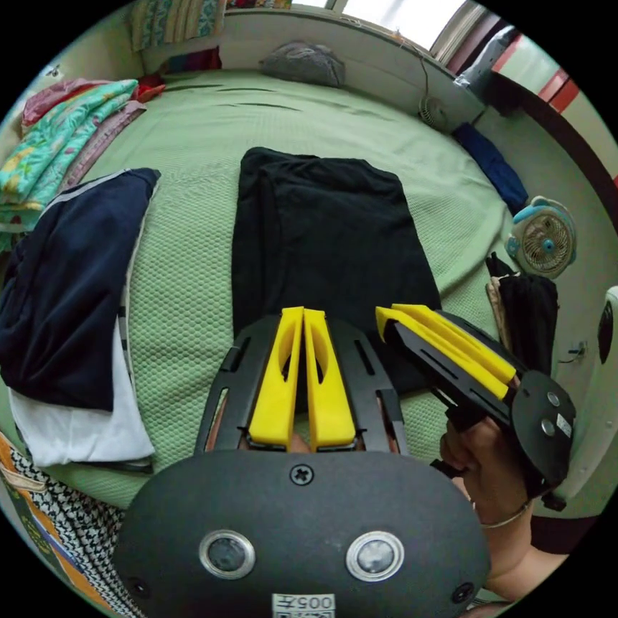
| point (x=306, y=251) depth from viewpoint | 0.224 m. |
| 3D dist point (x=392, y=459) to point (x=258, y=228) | 0.235 m. |
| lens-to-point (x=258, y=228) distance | 0.218 m. |
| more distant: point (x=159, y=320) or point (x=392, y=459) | Point (x=159, y=320). |
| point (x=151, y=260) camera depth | 0.184 m. |
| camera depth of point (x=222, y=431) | 0.059 m. |
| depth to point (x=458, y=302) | 0.283 m. |
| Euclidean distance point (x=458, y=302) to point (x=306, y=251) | 0.264 m. |
